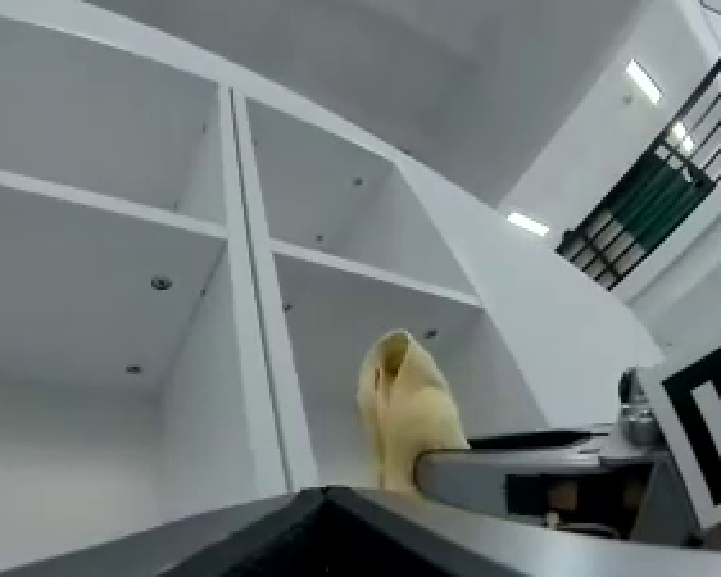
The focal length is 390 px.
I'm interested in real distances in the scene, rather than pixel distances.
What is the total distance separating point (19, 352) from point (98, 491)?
5.89 inches

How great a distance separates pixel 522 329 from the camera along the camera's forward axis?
3.329 feet

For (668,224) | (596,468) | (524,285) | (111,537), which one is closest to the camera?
(596,468)

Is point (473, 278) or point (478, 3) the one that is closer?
point (473, 278)

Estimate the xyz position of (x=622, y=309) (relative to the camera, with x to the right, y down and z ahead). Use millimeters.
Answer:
(1450, 112, 1967)

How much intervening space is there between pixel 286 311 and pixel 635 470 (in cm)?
27.1

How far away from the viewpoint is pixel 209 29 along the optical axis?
115.33 inches

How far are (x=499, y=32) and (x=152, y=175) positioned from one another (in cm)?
447.8

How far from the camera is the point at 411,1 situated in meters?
3.270

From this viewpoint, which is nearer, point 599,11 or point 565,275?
point 565,275

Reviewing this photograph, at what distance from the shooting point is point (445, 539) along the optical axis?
7.2cm

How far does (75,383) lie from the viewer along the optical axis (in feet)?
1.076

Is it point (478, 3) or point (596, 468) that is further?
point (478, 3)

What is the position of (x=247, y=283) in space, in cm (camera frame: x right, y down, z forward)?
(-7.2, -0.3, 24.1)

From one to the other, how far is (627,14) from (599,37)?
1.450 ft

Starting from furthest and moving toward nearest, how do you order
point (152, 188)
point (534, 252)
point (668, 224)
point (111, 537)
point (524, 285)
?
point (668, 224), point (534, 252), point (524, 285), point (152, 188), point (111, 537)

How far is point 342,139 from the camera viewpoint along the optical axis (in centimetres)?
55.2

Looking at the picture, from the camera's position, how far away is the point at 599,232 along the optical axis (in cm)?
376.6

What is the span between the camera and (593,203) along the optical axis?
396.3cm

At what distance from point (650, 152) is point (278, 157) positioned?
174.68 inches

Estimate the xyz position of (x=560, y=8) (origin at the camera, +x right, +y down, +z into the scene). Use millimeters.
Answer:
(2177, -2928, 3399)

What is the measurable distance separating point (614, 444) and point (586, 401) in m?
0.962

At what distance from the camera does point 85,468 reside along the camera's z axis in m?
0.293
